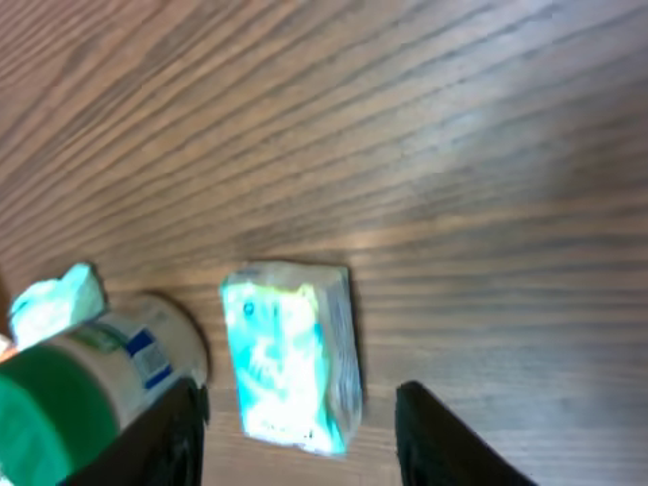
Measured from the camera, the glossy rectangular packet is 168 millimeters away.
The grained wooden table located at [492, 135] has a depth from the camera of 141 millimeters.
The width across the glossy rectangular packet works out to 53 millimeters.
At its longest, the glossy rectangular packet measures roughly 78 millimeters.
